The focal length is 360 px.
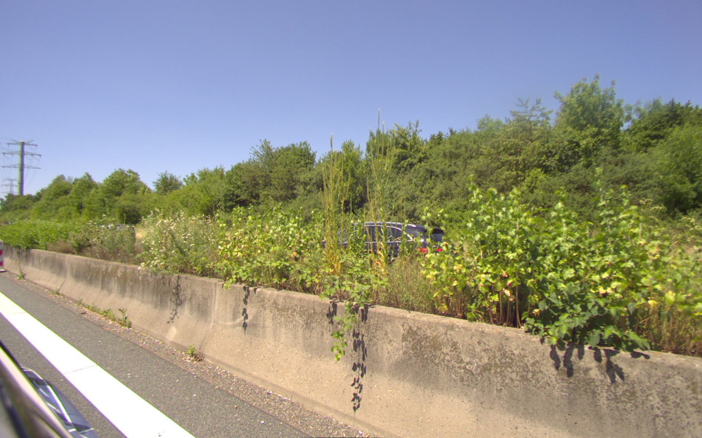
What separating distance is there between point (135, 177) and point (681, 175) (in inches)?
3458

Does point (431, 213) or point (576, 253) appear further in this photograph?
point (431, 213)

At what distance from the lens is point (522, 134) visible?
85.4ft

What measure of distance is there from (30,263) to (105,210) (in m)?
77.4

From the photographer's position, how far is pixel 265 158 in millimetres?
44621

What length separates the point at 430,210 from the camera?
270 cm

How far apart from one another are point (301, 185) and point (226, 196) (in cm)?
990

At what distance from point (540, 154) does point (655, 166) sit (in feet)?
21.0

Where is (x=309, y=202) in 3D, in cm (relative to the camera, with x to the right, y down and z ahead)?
(-359, -147, 3661)

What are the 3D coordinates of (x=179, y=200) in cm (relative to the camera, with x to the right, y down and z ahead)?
(-2642, -272, 5807)

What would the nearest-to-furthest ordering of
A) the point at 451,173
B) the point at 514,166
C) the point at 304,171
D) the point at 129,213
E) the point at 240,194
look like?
the point at 514,166
the point at 451,173
the point at 304,171
the point at 240,194
the point at 129,213

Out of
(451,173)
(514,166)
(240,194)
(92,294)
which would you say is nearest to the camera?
(92,294)

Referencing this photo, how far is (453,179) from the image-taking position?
28560 millimetres

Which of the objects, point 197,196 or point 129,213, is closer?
point 197,196

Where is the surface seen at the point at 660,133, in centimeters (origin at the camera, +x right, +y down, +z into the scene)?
(2284, -593, 2644)

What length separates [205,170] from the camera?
63.7 meters

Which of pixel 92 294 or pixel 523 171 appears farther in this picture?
pixel 523 171

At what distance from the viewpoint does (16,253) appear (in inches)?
461

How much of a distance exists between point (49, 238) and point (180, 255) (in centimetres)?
793

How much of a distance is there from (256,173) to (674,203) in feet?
126

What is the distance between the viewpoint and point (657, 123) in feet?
89.3

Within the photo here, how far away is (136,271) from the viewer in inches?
219

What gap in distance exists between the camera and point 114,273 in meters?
6.02
